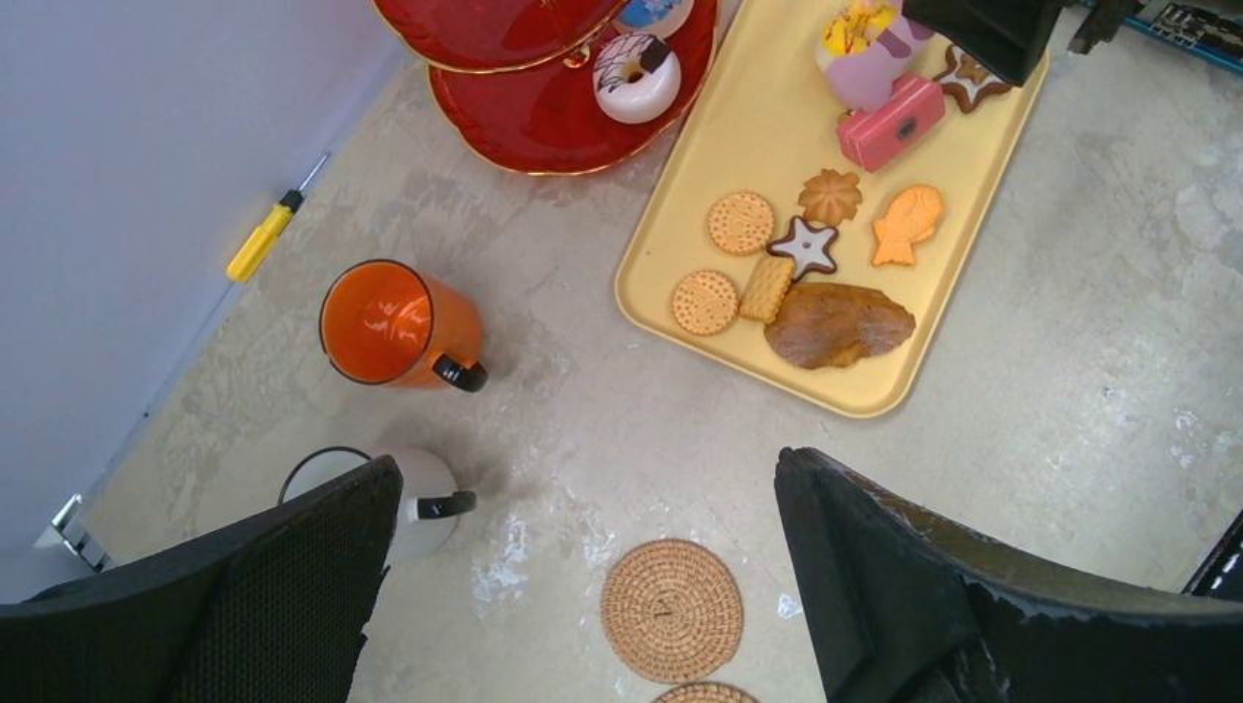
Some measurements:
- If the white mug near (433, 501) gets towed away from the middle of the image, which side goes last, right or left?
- right
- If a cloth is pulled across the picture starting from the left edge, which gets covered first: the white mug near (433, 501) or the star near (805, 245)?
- the white mug
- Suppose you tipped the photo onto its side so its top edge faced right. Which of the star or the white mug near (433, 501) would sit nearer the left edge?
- the white mug
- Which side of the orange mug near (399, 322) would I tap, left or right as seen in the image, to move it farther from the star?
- right
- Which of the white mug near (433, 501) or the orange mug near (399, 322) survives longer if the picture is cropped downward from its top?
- the white mug
